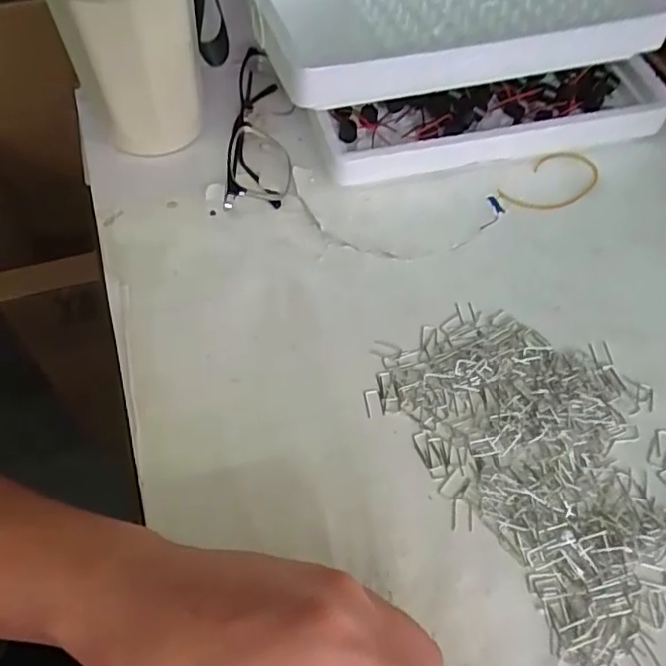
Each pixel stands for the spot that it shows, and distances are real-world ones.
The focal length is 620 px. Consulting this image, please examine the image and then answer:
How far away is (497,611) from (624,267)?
21.8 cm

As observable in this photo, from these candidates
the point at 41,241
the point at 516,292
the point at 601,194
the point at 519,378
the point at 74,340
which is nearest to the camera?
the point at 519,378

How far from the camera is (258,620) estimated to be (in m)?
0.192

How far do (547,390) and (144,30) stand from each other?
31.4 cm

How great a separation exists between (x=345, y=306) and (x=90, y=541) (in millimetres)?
175

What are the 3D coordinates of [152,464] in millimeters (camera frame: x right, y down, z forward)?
(-86, 62, 291)

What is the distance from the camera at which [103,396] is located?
3.088 feet

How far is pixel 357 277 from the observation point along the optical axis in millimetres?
356

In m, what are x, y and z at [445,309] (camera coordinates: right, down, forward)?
(0.063, -0.013, 0.346)

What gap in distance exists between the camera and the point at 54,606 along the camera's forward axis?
0.701 feet

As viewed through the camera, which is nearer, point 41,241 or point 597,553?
point 597,553

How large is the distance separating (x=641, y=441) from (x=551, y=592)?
0.091m

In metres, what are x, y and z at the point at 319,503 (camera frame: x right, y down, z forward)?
(-0.006, 0.079, 0.287)

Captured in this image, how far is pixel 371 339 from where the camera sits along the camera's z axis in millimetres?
332

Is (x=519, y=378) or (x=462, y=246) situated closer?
(x=519, y=378)

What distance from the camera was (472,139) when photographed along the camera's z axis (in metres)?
0.393

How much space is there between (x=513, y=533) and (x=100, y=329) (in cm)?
71.1

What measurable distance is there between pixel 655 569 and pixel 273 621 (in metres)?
0.178

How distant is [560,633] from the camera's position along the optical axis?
0.837 feet

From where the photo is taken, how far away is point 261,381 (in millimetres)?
317

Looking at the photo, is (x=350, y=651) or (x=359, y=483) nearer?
(x=350, y=651)

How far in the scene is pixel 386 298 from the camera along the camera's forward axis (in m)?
0.347

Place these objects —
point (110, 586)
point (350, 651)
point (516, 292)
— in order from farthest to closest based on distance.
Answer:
point (516, 292), point (110, 586), point (350, 651)
